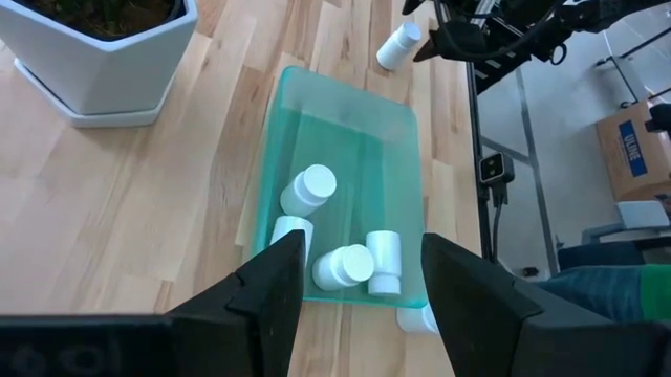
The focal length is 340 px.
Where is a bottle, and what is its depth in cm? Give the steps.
Position in the image: (308, 192)
Edge pixels: (295, 179), (321, 204)
Size in the image = sqrt((321 - 295)^2 + (204 - 179)^2) = 36 px
True size: about 3.7 cm
Depth = focal length * true size / size in the image = 340 * 3.7 / 36 = 34.9 cm
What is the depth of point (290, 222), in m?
0.348
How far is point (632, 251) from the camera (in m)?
1.259
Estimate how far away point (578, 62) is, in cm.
343.0
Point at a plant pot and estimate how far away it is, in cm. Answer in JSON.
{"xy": [103, 79], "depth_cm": 25.7}
